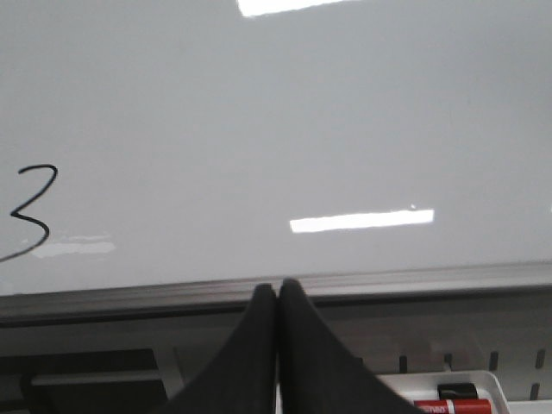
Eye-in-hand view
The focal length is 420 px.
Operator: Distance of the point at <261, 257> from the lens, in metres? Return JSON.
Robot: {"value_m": 0.329}
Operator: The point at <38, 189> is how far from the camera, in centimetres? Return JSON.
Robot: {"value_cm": 36.0}
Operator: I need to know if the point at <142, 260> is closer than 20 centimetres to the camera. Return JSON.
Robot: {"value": false}
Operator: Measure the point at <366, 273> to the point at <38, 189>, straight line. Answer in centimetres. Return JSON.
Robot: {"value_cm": 28.0}
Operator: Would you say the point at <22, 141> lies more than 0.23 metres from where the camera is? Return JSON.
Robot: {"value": true}
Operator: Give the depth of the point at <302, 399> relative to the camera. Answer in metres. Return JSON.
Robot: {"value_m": 0.065}
